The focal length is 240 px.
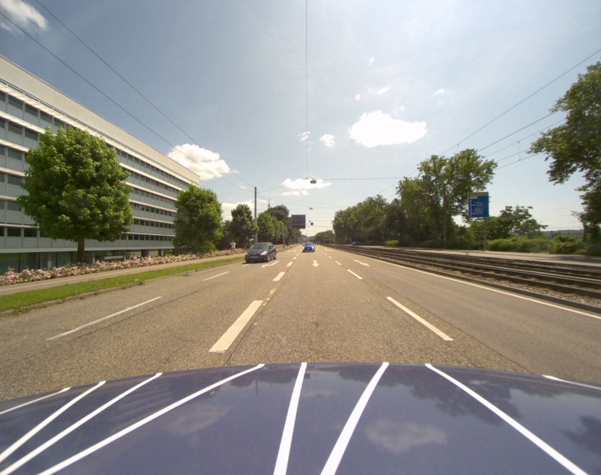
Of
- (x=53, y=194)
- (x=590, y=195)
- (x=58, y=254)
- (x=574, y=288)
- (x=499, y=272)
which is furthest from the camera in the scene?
(x=58, y=254)

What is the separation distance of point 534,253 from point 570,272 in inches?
710

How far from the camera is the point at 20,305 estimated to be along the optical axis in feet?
20.6

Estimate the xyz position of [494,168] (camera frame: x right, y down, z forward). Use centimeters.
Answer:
(3091, -1091, 3800)

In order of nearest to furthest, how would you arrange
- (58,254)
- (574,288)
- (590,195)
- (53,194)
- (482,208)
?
1. (574,288)
2. (53,194)
3. (590,195)
4. (482,208)
5. (58,254)

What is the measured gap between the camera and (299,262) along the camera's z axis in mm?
18697

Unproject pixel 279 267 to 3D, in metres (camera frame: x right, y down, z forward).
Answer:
(-1.29, 1.92, 15.09)

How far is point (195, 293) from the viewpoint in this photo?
8207 millimetres

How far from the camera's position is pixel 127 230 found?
614 inches

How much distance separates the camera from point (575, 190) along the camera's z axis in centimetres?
2395

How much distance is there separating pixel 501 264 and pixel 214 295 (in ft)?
52.7

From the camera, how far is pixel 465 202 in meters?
41.7

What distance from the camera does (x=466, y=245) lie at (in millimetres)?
35357

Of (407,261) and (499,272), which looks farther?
(407,261)

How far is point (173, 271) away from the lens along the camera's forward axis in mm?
13423

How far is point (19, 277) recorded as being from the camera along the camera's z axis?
10692 millimetres

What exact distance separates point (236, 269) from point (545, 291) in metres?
14.0

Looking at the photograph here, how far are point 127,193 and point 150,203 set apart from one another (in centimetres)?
5017

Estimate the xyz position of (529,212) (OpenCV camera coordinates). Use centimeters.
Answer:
(3470, -372, 3604)

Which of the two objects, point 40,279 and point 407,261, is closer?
point 40,279

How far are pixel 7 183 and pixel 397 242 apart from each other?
2803 inches

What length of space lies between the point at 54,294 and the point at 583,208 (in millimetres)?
36276

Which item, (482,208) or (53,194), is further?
(482,208)
